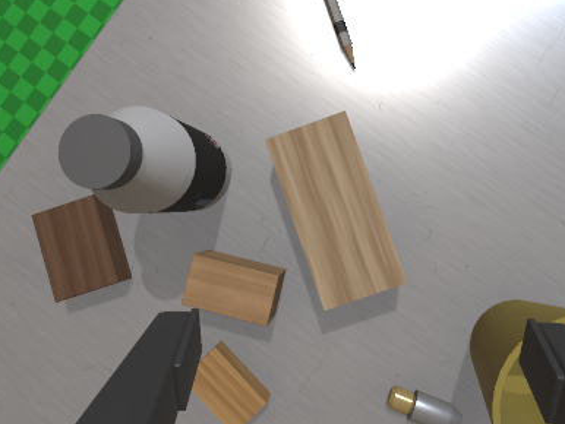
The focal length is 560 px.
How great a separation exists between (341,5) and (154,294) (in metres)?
0.218

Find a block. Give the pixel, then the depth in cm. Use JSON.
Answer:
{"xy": [335, 211], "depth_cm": 30.3}

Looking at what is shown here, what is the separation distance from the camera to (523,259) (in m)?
0.335

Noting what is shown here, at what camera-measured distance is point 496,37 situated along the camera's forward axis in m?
0.335

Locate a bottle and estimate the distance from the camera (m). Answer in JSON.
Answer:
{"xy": [145, 161], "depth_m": 0.241}

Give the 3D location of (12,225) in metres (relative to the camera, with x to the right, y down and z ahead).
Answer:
(-0.176, 0.009, 0.376)

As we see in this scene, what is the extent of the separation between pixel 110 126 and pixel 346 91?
6.66 inches

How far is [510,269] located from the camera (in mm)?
336

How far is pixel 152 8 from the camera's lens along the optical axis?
0.363 metres

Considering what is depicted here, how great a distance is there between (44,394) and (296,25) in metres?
0.285

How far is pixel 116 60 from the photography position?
0.366 m

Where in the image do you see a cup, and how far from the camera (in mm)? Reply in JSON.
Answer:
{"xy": [520, 408], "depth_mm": 314}

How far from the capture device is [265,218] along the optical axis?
35.5 centimetres

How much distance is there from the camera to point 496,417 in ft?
0.771

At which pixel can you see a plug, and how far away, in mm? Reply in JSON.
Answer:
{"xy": [425, 410], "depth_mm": 327}

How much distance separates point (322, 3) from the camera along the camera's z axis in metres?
0.348

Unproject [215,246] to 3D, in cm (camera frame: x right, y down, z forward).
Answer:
(-4.2, 2.1, 35.9)
